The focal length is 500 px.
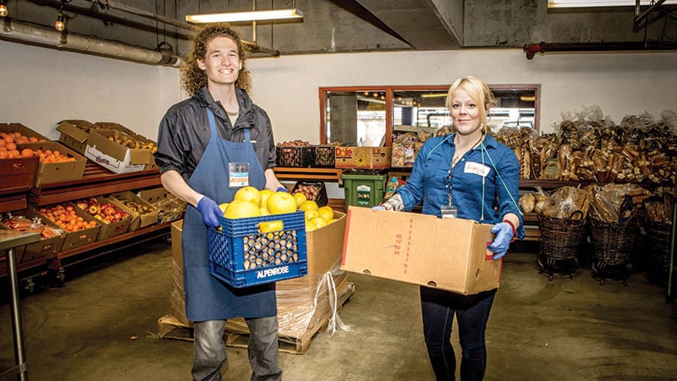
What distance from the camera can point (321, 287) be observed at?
11.5 feet

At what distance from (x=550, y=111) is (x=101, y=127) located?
609cm

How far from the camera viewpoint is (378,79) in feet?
24.8

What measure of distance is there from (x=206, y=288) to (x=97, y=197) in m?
4.18

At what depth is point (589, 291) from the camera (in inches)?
186

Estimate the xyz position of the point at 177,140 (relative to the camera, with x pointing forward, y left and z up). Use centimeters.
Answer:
(213, 68, 21)

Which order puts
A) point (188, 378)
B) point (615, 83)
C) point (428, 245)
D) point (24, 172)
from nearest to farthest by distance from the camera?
point (428, 245) < point (188, 378) < point (24, 172) < point (615, 83)

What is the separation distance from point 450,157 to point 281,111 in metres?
6.08

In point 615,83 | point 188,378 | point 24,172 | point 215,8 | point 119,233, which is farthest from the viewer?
point 215,8

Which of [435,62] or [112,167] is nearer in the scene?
[112,167]

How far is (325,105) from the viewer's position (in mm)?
7848

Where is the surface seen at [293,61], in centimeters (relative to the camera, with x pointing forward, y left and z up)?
(790, 71, 203)

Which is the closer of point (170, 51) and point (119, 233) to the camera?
point (119, 233)

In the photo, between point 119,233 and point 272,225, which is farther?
point 119,233

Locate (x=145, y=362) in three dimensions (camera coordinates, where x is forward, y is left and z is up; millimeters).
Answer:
(3279, 1265, -1126)

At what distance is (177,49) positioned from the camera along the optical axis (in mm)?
8391

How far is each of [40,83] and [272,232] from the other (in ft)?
18.6

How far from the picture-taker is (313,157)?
725cm

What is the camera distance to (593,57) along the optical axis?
6.78 meters

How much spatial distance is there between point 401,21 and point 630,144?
3.04 m

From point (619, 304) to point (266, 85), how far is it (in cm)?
579

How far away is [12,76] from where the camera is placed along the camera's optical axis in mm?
5816

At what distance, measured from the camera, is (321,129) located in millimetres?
7871
